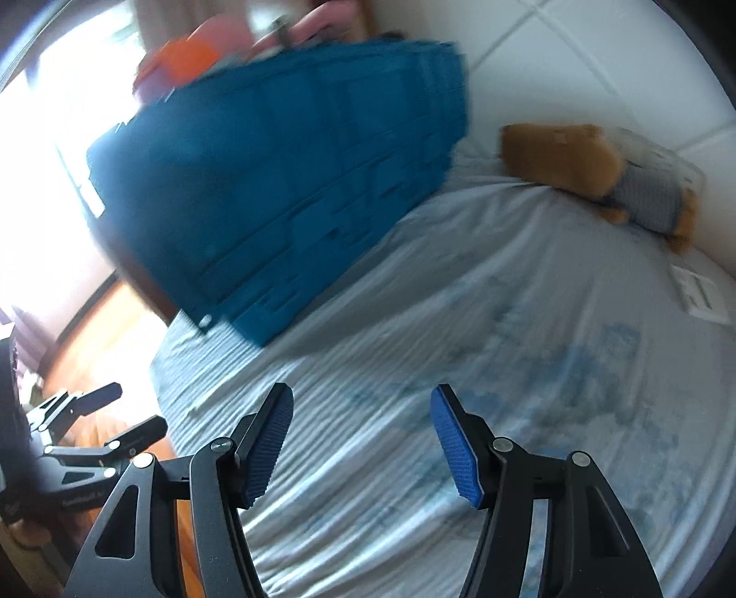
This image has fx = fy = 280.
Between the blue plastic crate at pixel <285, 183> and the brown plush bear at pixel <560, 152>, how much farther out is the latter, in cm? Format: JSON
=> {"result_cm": 16.2}
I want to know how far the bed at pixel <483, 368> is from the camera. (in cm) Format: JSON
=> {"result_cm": 26.5}
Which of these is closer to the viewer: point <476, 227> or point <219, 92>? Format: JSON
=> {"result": "point <219, 92>"}
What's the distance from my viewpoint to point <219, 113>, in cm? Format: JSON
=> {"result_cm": 14.7}
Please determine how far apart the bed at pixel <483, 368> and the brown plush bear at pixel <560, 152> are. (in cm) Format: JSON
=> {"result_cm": 46.1}
